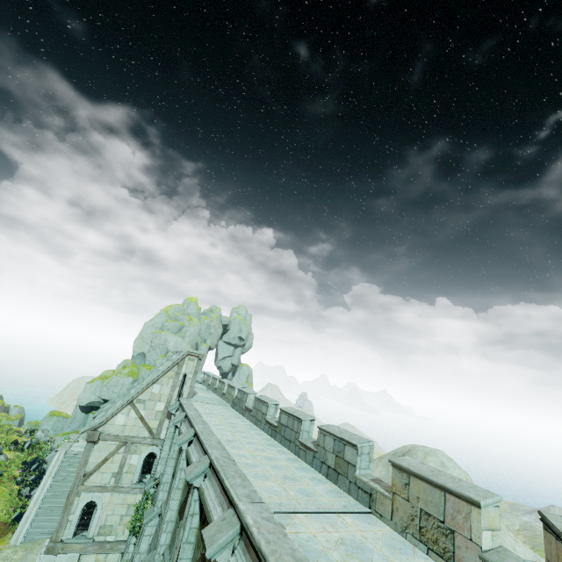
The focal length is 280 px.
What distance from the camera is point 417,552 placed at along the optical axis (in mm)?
6023

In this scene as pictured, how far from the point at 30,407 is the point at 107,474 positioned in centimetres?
8254

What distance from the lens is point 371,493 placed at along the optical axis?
768 centimetres

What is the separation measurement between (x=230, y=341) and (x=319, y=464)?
44.9 m

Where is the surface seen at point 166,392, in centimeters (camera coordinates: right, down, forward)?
(-801, 783, 1964)

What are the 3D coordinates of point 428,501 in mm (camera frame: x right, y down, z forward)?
(3294, 4946, 6293)

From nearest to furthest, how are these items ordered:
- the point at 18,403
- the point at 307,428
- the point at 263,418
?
the point at 307,428, the point at 263,418, the point at 18,403

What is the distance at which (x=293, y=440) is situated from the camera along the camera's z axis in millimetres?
11859

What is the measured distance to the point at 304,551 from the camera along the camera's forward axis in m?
5.27

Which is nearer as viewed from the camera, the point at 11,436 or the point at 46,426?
the point at 11,436

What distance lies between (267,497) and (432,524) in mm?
3771

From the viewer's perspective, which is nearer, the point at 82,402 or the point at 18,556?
the point at 18,556

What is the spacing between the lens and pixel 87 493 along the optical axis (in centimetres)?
1683

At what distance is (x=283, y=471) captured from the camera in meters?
9.20

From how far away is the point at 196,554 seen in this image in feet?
27.2

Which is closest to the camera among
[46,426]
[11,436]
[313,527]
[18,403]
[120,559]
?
[313,527]

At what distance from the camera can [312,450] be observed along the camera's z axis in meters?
10.5

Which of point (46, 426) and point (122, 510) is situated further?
point (46, 426)

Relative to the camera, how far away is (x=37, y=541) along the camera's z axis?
1823 cm

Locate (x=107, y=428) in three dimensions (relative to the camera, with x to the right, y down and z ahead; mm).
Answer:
(-11032, 9412, 17875)

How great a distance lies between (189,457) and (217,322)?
35221mm

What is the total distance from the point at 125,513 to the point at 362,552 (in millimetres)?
18551

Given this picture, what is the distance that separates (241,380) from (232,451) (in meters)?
48.6
